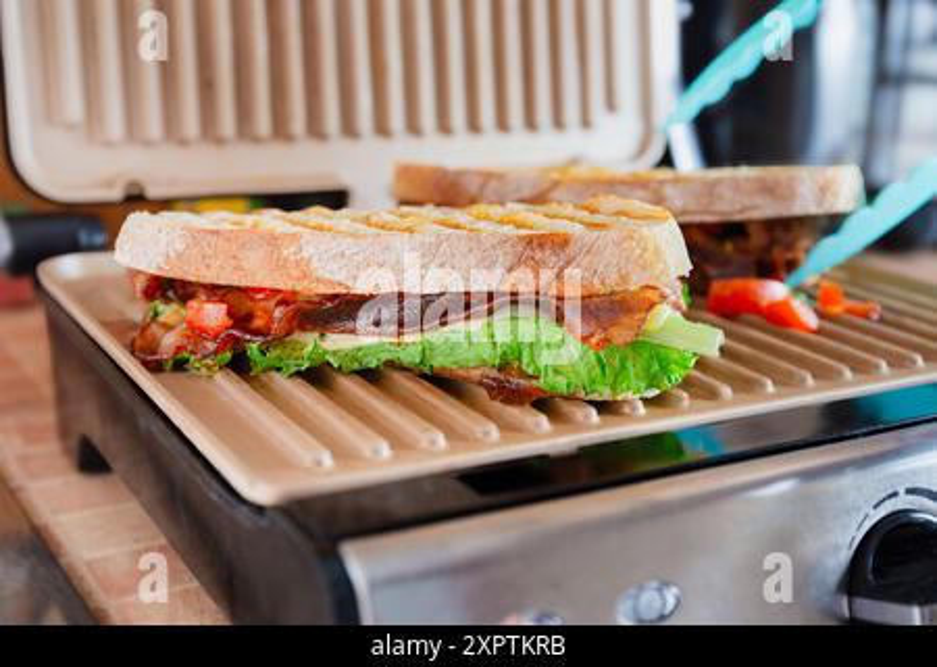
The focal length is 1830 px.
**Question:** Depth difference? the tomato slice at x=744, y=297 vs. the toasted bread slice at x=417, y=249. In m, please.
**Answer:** 0.094

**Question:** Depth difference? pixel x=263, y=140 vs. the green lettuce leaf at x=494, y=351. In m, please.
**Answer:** 0.183

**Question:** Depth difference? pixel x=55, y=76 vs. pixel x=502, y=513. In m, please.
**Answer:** 0.216

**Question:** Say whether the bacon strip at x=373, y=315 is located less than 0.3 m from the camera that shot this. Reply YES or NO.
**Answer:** NO

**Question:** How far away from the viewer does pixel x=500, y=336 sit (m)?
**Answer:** 0.468

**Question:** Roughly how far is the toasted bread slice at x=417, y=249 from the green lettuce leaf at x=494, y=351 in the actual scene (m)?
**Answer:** 0.033

